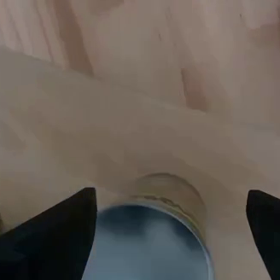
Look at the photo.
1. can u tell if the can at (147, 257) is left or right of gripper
Left.
